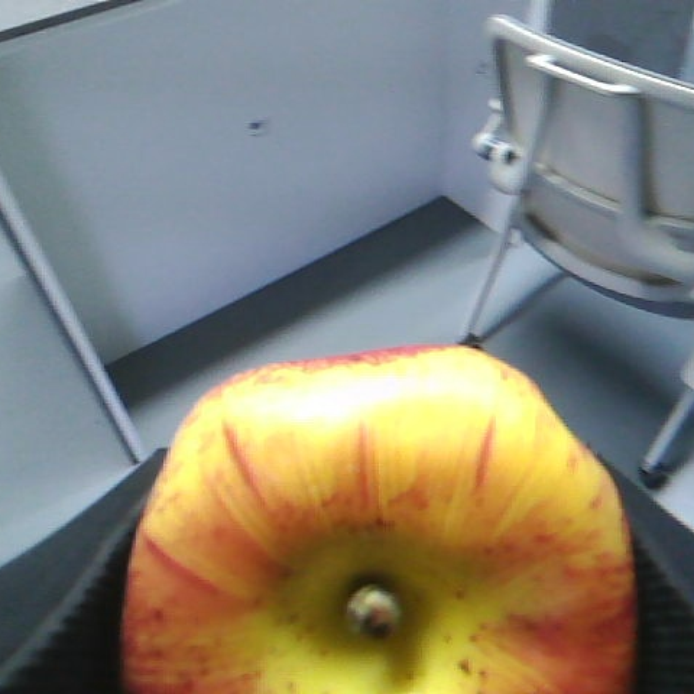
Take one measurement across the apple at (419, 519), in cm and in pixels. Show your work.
Physical size ≈ 6.1 cm
Edge pixels: (140, 519), (623, 519)
Apparent size = 623 - 140 = 483 px
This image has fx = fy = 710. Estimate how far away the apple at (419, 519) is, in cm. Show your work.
Depth = focal length · physical size / apparent size = 710 · 6.1 / 483 = 9.0 cm
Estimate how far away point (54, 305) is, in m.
1.20
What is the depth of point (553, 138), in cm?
112.4
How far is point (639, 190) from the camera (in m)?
1.05
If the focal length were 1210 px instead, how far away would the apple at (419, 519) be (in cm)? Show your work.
Depth = focal length · physical size / apparent size = 1210 · 6.1 / 483 = 15.3 cm
